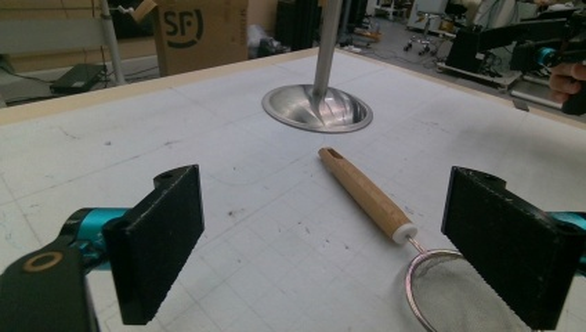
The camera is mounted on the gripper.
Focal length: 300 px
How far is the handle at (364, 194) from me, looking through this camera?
237 mm.

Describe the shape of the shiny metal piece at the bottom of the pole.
It is round and shallow, like a dish or bowl.

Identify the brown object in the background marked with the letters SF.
It is a cardboard box.

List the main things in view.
Strainer, metal bowl-like base with pole, white table, cardboard box, gripper jaws, a hand, background equipment.

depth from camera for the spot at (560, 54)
293 mm.

